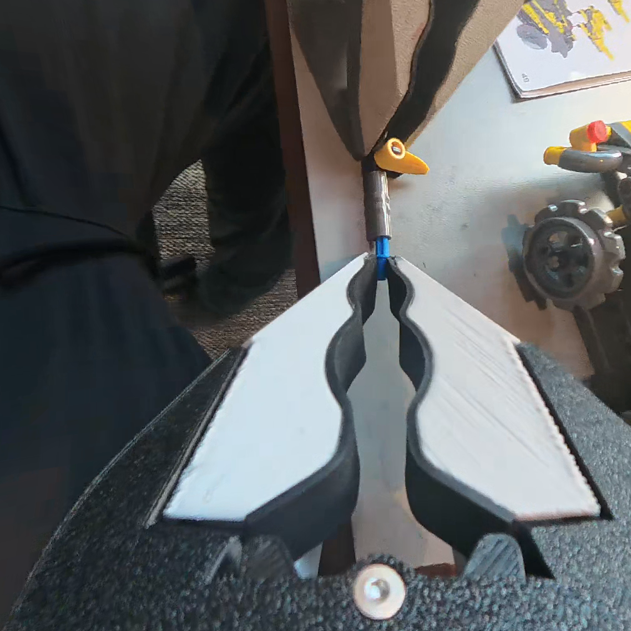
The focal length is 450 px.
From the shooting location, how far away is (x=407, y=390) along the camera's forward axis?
0.149 m

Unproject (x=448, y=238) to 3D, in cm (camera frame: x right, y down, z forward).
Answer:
(5.3, -2.9, 16.3)

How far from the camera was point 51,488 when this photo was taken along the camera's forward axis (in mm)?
202

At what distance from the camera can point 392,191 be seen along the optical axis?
16.1 centimetres

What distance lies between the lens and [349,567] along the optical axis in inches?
5.41

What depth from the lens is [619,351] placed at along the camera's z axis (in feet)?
0.514

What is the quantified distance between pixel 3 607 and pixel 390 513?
153 mm

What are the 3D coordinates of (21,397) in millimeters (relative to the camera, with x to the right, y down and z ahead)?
(-117, 33, 207)

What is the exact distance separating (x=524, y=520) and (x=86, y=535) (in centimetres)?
6.1

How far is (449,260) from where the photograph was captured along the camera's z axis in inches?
6.37

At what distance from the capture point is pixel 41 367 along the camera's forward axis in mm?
212

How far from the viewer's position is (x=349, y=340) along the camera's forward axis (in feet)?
0.331

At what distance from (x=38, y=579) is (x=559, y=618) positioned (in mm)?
63

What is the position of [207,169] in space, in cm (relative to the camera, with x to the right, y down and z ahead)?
(-11.8, -17.4, 55.2)

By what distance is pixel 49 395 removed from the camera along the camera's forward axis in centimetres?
21.0
